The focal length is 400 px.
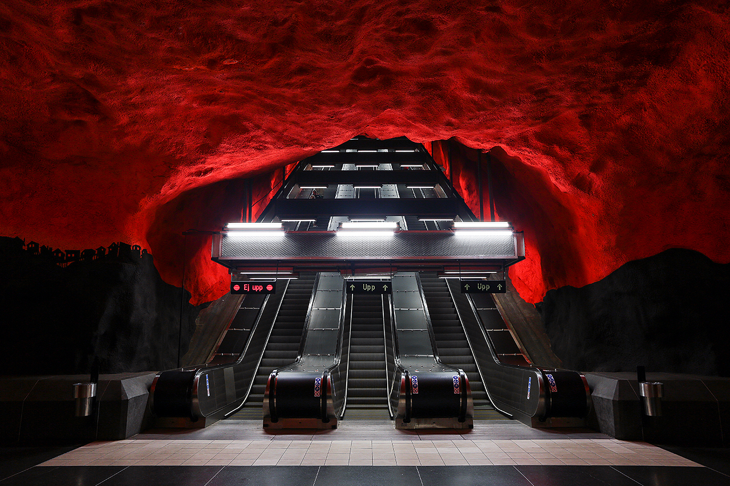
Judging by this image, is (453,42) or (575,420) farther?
(575,420)

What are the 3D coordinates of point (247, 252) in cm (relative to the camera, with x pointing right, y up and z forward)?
(-262, -20, 891)

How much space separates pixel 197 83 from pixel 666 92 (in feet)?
20.5

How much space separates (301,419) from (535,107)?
6106 mm

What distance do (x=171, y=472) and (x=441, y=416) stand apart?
4.03 meters

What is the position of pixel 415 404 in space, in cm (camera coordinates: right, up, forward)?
(83, -264, 654)

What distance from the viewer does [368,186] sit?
13.6m

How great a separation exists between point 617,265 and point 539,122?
2.94m

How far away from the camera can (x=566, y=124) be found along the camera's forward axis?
6.29 m

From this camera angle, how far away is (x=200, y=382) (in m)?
6.73

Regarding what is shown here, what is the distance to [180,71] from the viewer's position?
4.96 metres

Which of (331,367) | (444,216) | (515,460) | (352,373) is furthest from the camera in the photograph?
(444,216)

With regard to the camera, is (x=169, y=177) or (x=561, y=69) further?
(x=169, y=177)

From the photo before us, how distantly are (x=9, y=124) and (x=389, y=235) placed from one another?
262 inches

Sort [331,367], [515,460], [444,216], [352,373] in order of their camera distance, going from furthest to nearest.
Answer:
[444,216] → [352,373] → [331,367] → [515,460]

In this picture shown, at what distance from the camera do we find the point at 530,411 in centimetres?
685

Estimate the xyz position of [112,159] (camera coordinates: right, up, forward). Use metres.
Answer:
(-4.09, 1.36, 6.46)

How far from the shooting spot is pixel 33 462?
4.58 metres

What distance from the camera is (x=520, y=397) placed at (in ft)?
24.3

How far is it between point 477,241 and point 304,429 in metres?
5.20

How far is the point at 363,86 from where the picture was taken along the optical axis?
5.64 metres

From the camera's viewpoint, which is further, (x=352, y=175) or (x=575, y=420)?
(x=352, y=175)

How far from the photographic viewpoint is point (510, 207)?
1104 centimetres
